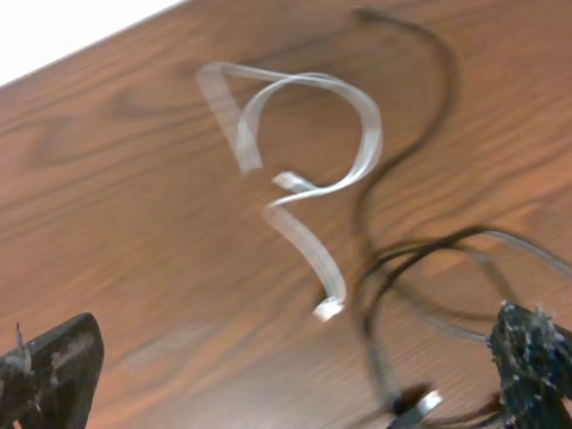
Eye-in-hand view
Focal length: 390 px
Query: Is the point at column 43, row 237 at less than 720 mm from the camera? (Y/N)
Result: Y
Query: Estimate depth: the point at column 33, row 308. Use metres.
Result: around 0.354 m
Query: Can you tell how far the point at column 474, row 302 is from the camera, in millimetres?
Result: around 326 mm
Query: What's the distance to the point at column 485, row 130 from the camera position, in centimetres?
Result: around 35.3 cm
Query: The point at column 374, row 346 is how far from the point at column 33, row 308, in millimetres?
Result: around 309 mm
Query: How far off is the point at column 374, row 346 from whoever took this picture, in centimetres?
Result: around 32.6 cm
